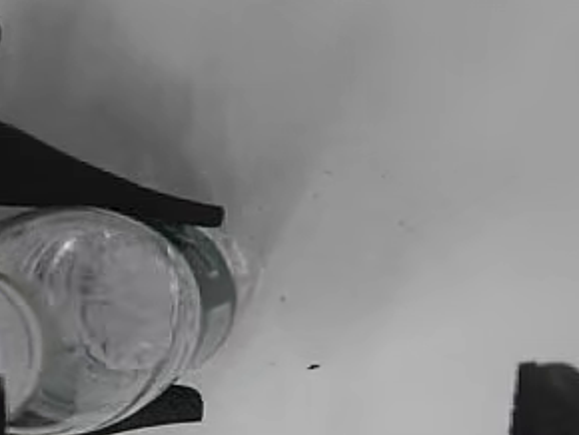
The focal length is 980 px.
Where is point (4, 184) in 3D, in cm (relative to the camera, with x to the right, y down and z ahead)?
(-7.9, -0.9, 27.2)

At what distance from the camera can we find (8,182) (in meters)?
0.272

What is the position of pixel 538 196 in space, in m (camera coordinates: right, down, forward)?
(0.085, -0.007, 0.336)

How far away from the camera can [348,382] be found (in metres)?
0.346

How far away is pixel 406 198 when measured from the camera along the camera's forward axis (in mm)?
340

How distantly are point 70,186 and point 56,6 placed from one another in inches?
3.93

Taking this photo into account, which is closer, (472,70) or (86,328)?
(86,328)

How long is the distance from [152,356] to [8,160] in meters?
0.072

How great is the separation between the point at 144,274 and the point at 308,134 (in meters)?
0.111

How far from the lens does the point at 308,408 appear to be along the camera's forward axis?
0.348 metres

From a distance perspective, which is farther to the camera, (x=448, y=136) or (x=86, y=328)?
(x=448, y=136)

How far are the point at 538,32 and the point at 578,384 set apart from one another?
9.51 inches

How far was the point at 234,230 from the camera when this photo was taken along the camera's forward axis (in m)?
0.348

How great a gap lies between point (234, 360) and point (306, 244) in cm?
4.9

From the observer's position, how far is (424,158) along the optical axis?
33.9cm

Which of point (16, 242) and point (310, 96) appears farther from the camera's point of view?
point (310, 96)

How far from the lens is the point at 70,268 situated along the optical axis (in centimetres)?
23.5

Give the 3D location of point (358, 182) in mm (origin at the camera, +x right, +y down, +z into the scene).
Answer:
(24, -12, 342)

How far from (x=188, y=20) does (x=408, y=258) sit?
114 millimetres

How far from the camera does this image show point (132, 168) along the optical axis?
351mm

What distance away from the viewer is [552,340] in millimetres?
338
